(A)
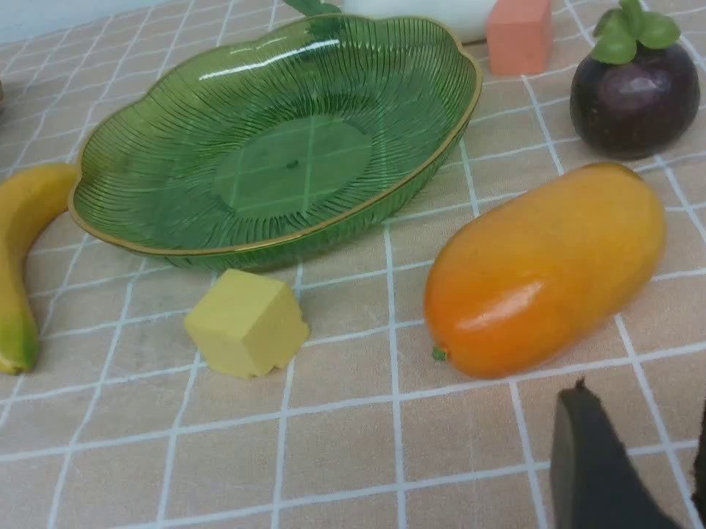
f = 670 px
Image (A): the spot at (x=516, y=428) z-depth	24.7 cm
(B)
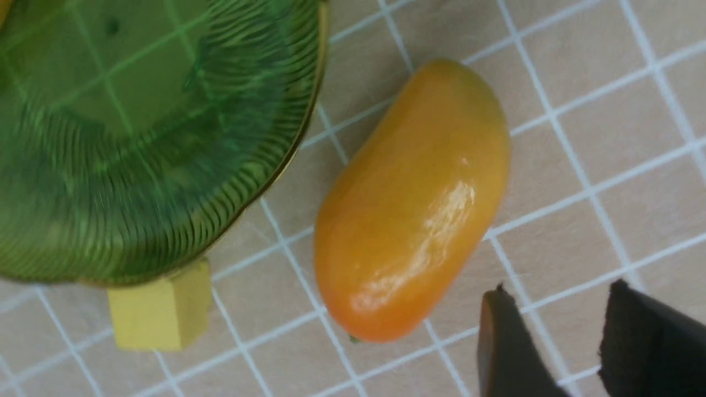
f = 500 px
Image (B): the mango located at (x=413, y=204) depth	19.8 cm
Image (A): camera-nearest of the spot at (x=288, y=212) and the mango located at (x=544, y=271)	the mango located at (x=544, y=271)
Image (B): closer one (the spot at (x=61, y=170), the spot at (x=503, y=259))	the spot at (x=503, y=259)
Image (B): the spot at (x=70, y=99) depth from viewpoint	27.3 cm
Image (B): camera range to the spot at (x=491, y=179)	19.9 cm
